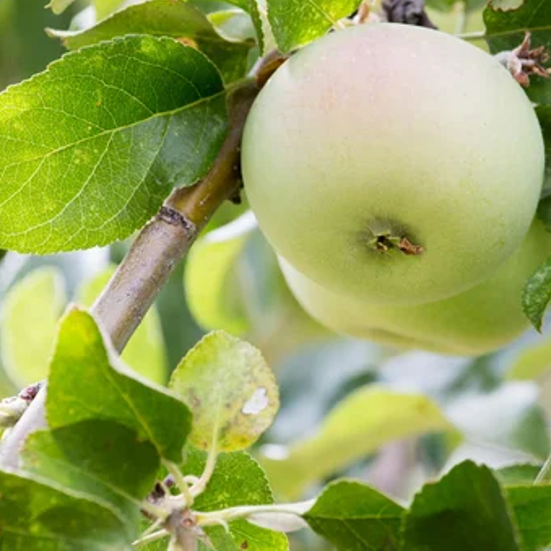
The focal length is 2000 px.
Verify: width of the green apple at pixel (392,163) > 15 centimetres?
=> No.
